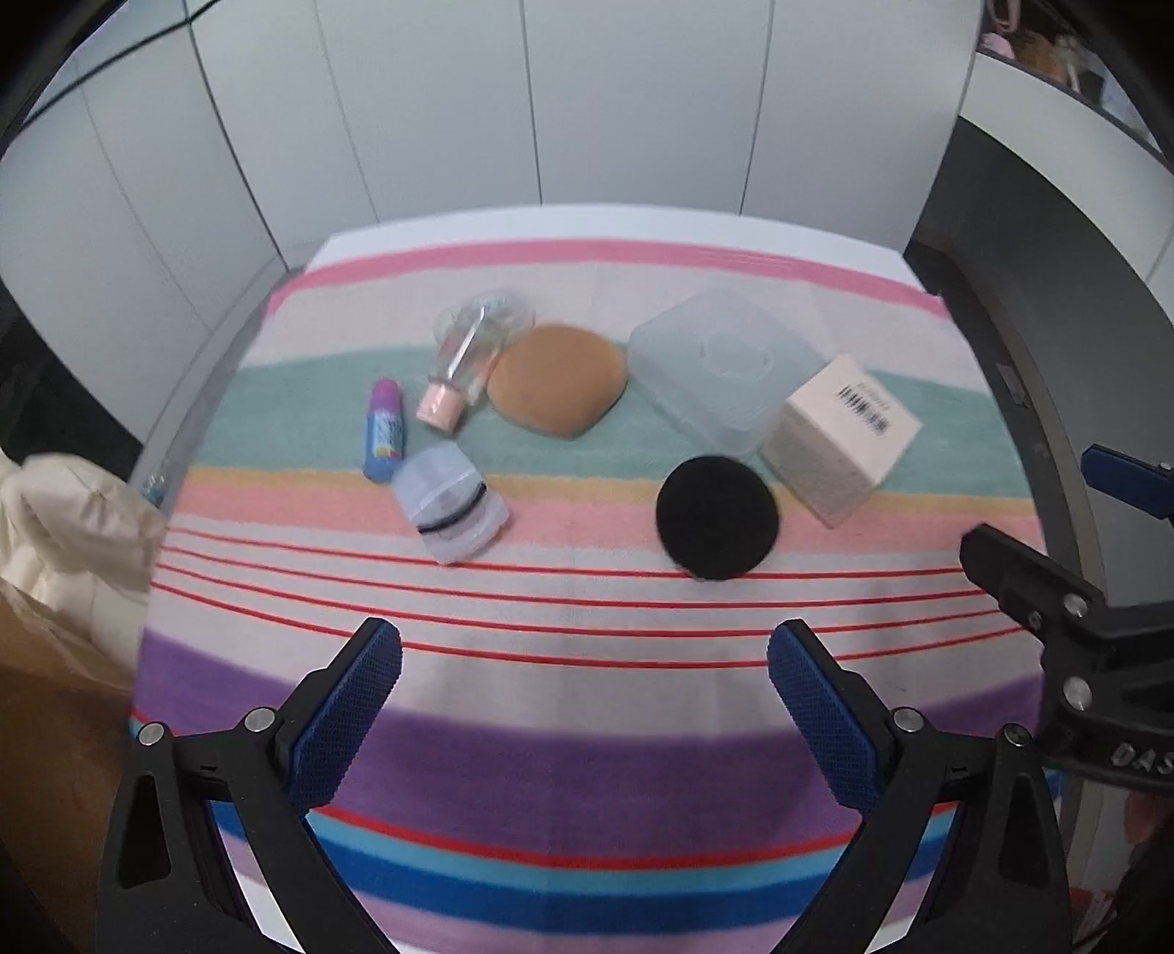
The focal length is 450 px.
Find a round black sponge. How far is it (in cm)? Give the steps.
Position in the image: (715, 508)
Edges: (671, 474), (759, 562)
Size in pixels = sqrt((759 - 671)**2 + (562 - 474)**2) = 124 px
Actual size ~ 5.2 cm
Depth = focal length * actual size / size in pixels = 450 * 5.2 / 124 = 18.9 cm
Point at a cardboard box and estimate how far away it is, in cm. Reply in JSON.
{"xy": [841, 432], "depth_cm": 15.4}
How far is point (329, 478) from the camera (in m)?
0.201
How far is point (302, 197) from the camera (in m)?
0.869
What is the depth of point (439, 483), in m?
0.180
